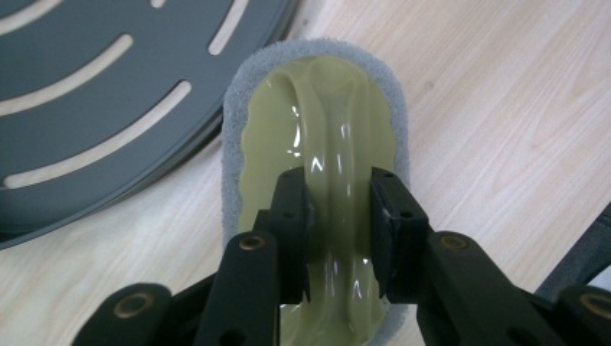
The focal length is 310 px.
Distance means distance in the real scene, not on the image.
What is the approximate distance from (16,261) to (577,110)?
361mm

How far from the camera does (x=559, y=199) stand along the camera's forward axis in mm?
212

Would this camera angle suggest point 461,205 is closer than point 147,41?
No

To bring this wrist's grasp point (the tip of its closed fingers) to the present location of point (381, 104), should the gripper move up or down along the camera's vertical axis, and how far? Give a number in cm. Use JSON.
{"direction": "up", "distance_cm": 3.1}

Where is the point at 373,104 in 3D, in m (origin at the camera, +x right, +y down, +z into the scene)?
(0.023, -0.023, 0.106)

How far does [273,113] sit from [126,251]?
0.146 m

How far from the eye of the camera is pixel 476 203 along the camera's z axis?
0.677 ft

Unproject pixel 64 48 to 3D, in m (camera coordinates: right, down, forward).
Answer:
(-0.133, -0.069, 0.171)

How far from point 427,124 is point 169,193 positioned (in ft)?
0.538

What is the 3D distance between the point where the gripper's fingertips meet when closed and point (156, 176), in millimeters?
110

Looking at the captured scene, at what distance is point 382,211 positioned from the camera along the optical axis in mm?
81

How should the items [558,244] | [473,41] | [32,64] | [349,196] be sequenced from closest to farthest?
[349,196]
[32,64]
[473,41]
[558,244]

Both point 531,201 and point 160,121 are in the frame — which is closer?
point 160,121

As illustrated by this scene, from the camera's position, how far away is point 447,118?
19.8 centimetres

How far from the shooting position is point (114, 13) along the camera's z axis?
17.2 centimetres

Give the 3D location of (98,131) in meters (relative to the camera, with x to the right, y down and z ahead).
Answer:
(-0.118, -0.024, 0.176)

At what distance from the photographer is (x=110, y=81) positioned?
6.88 inches

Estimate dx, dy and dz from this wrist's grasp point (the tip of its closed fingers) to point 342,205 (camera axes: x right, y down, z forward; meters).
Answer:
(0.001, 0.002, -0.024)

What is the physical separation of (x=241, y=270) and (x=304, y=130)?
4.5cm

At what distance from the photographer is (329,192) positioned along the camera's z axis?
0.090 meters

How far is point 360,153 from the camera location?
9.2 centimetres

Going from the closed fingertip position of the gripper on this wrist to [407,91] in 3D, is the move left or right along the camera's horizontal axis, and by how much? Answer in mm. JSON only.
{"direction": "right", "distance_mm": 53}

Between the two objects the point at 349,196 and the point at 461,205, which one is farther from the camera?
the point at 461,205

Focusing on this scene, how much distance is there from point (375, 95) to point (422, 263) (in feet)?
0.189

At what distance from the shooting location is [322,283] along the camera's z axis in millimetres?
90

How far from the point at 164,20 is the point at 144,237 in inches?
4.95

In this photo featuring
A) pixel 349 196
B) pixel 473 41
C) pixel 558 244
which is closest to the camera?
pixel 349 196
